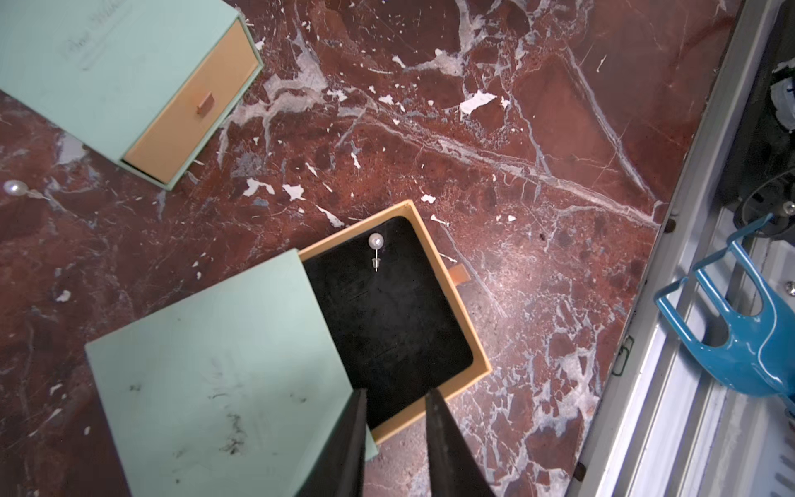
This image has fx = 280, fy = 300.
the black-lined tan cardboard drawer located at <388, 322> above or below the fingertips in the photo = above
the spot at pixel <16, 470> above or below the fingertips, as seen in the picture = below
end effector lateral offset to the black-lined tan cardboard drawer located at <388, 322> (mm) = 4 left
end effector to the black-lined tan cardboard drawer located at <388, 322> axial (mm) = 48
